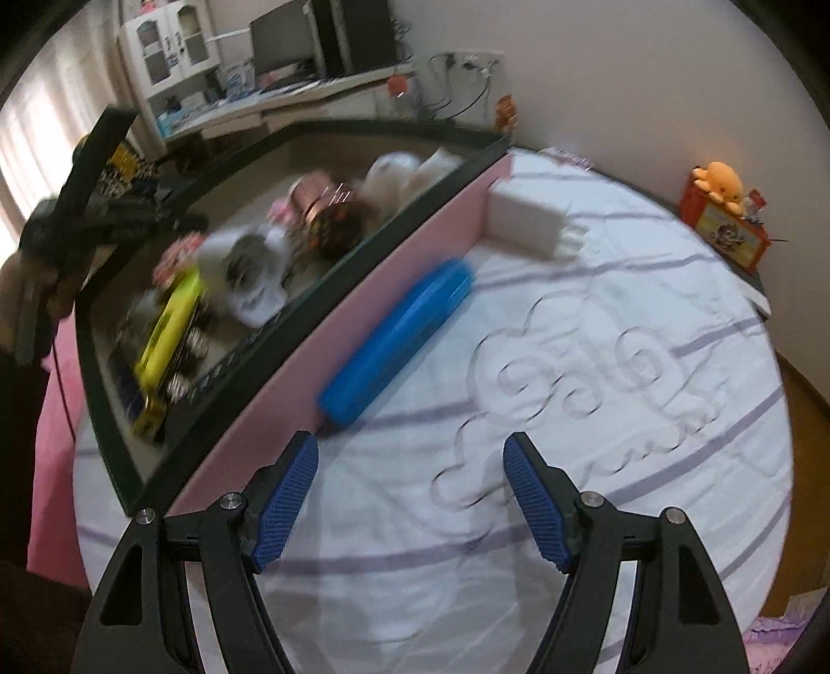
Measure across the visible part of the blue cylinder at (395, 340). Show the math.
Real size ≈ 2.1 cm
Edges: (378, 325), (413, 356)
Size in the image = √((413 - 378)² + (356 - 325)²) = 47 px
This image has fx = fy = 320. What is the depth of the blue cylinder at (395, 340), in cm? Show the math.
Distance from the camera = focal length × real size / size in the image = 320 × 2.1 / 47 = 14.3 cm
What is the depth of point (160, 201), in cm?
120.6
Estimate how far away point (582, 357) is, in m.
0.137
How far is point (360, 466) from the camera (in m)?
0.123
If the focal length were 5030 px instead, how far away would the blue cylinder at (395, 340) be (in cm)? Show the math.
Distance from the camera = focal length × real size / size in the image = 5030 × 2.1 / 47 = 224.7 cm
